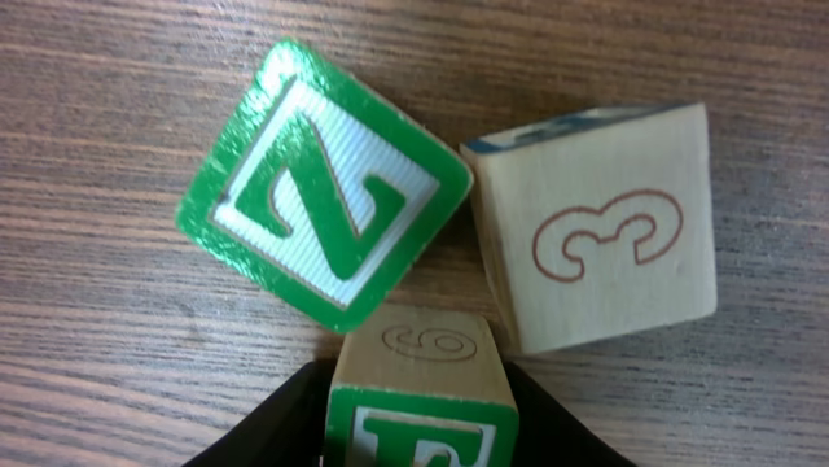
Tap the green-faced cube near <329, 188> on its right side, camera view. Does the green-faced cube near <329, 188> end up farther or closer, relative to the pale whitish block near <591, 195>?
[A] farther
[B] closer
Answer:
A
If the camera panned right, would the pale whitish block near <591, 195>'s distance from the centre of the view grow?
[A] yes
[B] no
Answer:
B
